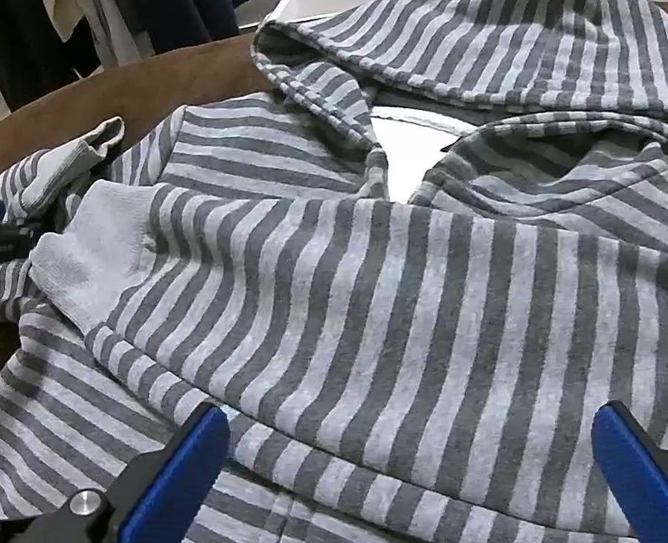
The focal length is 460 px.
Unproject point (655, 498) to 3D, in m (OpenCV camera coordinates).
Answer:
(0.060, 0.045, 0.065)

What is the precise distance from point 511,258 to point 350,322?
0.072 metres

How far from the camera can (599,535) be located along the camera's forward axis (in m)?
0.120

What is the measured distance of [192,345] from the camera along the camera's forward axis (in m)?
0.210

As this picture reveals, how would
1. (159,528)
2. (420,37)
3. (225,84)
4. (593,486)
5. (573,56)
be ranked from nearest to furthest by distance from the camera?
(159,528)
(593,486)
(573,56)
(420,37)
(225,84)

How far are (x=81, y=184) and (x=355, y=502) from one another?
0.950 ft

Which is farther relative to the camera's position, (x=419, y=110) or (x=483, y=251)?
(x=419, y=110)

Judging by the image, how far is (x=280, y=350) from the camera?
197 mm

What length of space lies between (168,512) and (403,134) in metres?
0.234

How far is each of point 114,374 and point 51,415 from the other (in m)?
0.054

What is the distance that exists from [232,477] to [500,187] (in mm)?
187

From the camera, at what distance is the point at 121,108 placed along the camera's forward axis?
0.375 metres

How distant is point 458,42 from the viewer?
283mm

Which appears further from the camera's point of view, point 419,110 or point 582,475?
point 419,110

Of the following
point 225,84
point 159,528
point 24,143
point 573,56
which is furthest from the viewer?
point 24,143

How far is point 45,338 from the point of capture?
24.1cm

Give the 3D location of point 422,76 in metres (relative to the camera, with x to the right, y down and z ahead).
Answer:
(0.051, -0.121, 0.262)

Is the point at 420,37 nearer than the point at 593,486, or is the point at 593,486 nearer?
the point at 593,486

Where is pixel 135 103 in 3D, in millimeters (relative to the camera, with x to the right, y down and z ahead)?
(-186, -151, 372)

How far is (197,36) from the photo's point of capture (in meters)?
0.763

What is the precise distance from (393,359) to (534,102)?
0.164m

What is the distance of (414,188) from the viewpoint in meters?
0.227

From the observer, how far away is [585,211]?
19.2 centimetres
